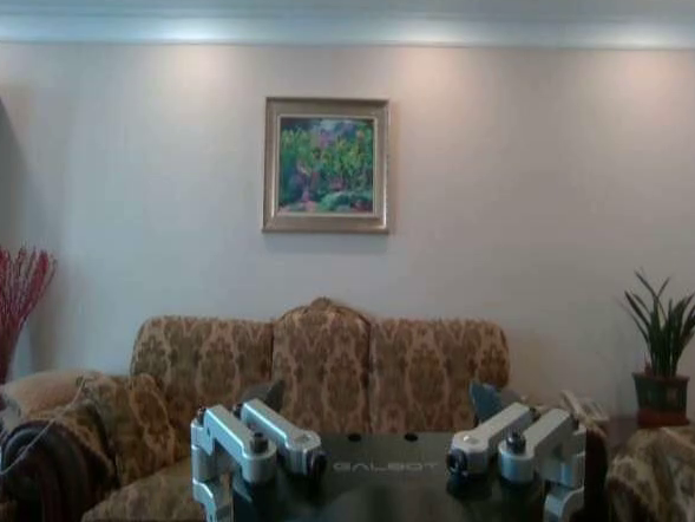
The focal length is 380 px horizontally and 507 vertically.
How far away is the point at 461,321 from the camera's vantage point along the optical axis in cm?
208.7

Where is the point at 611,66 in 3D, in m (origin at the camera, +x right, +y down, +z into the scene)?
(1.741, -0.959, 2.483)

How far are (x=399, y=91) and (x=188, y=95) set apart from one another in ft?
4.47

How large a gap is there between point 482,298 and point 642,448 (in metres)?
1.19

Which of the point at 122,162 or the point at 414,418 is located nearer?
the point at 414,418

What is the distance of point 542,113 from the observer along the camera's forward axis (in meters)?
2.46

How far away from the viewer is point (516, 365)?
2310 millimetres

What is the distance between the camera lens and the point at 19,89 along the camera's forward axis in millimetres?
2497

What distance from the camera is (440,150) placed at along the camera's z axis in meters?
2.45

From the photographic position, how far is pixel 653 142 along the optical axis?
2.43 metres

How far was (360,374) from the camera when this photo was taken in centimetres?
202.3

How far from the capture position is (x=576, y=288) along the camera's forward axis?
2.35 m

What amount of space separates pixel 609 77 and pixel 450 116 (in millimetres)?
1076

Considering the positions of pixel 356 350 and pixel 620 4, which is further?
pixel 620 4

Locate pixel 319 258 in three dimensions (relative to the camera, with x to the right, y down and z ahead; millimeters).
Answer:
(-175, -15, 2386)

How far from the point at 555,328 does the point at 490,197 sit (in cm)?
72.4

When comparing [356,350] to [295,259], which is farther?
[295,259]

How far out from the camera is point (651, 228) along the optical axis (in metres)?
2.38

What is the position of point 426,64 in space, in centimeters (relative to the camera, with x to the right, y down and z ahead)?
(51.9, -96.7, 250.9)

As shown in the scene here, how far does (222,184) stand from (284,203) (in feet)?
1.33

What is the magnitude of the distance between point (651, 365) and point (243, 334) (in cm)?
228.7
